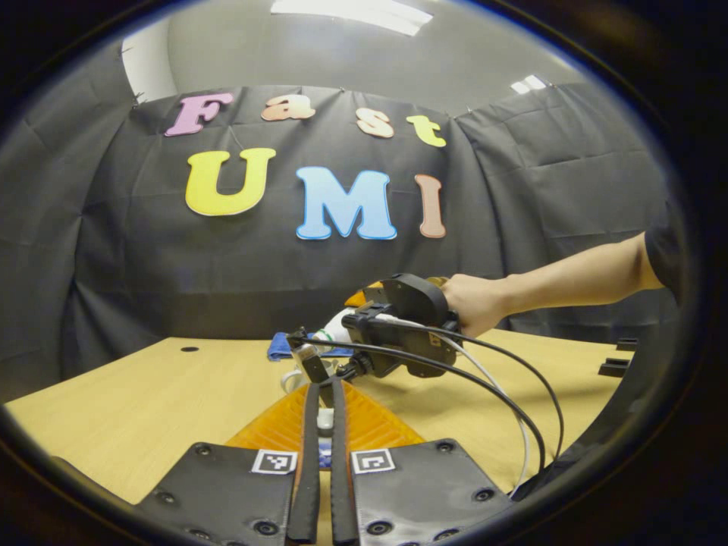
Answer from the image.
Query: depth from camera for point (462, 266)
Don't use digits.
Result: Forty inches
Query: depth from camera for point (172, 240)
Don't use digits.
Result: Twenty-five inches
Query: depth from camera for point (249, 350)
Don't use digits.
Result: Twenty-four inches
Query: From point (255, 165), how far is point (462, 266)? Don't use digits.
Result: Thirty-nine inches
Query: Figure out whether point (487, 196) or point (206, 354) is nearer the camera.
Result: Point (206, 354)
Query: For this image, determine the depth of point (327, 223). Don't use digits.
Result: Thirty-three inches
